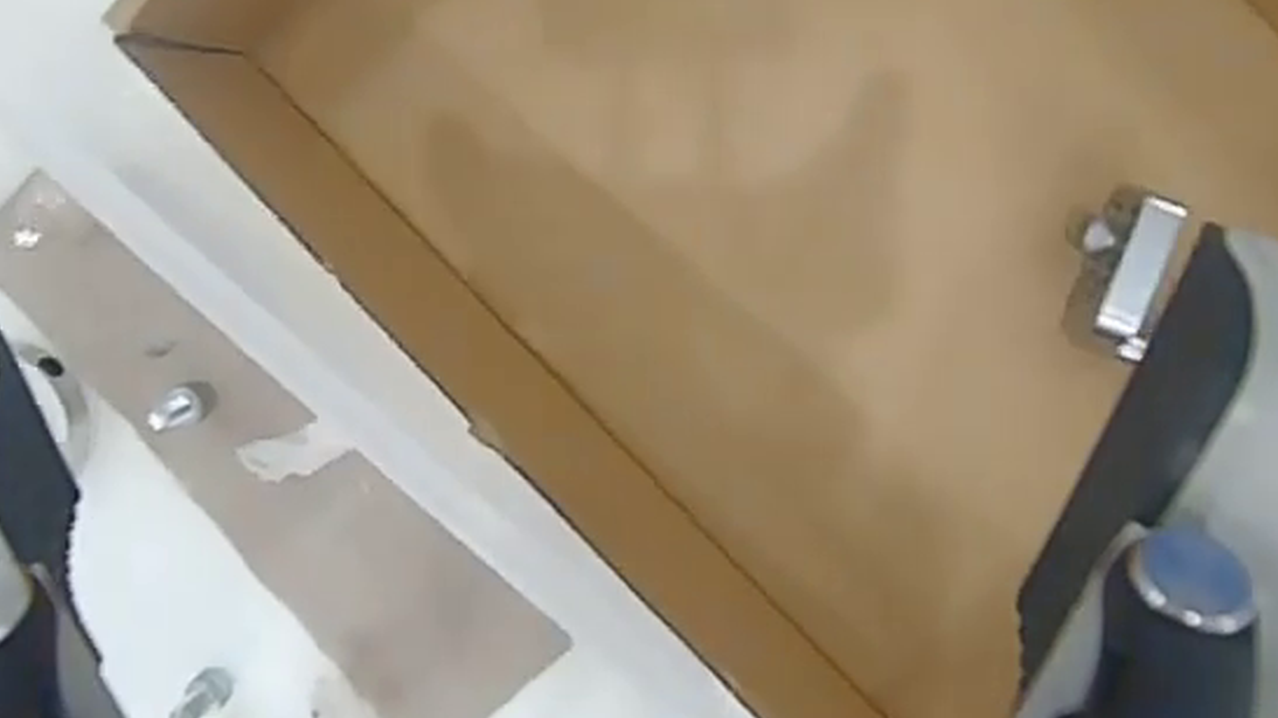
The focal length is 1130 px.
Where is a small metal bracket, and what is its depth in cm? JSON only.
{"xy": [1131, 237], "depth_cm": 27.6}
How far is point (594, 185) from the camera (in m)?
0.313
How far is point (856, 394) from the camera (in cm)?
30.9
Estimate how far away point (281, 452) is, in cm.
34.2
